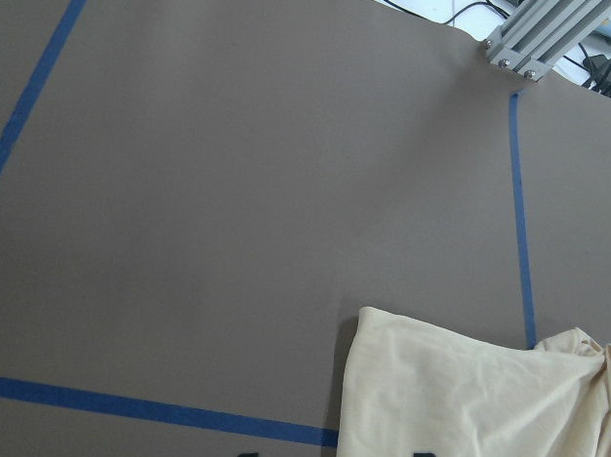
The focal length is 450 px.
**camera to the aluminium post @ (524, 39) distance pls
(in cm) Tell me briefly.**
Roughly 44.2 centimeters.

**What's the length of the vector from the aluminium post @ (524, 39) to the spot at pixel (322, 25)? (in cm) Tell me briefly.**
Around 20.0 centimeters.

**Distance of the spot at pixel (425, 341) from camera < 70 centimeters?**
Yes.

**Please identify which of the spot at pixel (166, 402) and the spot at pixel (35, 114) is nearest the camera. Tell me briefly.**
the spot at pixel (166, 402)

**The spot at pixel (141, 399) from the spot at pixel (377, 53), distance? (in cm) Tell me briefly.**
Looks like 34.9 centimeters.

